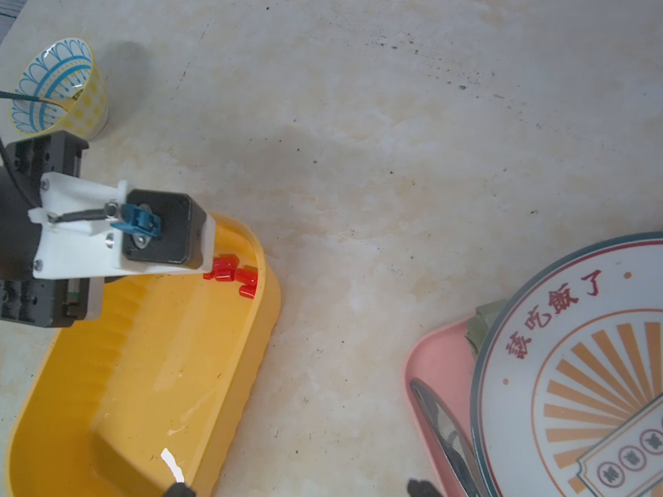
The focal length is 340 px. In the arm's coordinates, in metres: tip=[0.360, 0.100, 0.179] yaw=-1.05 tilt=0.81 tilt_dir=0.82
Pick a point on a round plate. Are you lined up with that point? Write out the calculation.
Round plate: at (615, 285)
Where the gripper would land if it went straight down: (373, 437)
Offset right in the image ≈ 0.150 m
Offset up in the image ≈ 0.085 m
Image right, in the arm's axes = (cos(yaw), sin(yaw)) = (cos(-1.05), sin(-1.05)) = (0.498, -0.867)
Image up, in the arm's axes = (-sin(yaw), cos(yaw)) = (0.867, 0.498)
Move = offset right × image right + offset up × image up = 0.150 × (0.498, -0.867) + 0.085 × (0.867, 0.498) = (0.148, -0.088) m
New position = tip + move = (0.360, 0.100) + (0.148, -0.088) = (0.508, 0.012) m
Length of the move = √(0.148² + (-0.088)²) = 0.172 m
Lined up (within 0.02 m)? 0.172 ≥ 0.02, so no
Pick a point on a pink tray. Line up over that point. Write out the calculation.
Pink tray: at (435, 348)
Where the gripper would land if it went straight down: (373, 437)
Offset right in the image ≈ 0.048 m
Offset up in the image ≈ 0.057 m
Image right, in the arm's axes = (cos(yaw), sin(yaw)) = (cos(-1.05), sin(-1.05)) = (0.498, -0.867)
Image up, in the arm's axes = (-sin(yaw), cos(yaw)) = (0.867, 0.498)
Move = offset right × image right + offset up × image up = 0.048 × (0.498, -0.867) + 0.057 × (0.867, 0.498) = (0.073, -0.013) m
New position = tip + move = (0.360, 0.100) + (0.073, -0.013) = (0.433, 0.087) m
Length of the move = √(0.073² + (-0.013)²) = 0.074 m
Already lined up (within 0.02 m)? 0.074 ≥ 0.02, so no
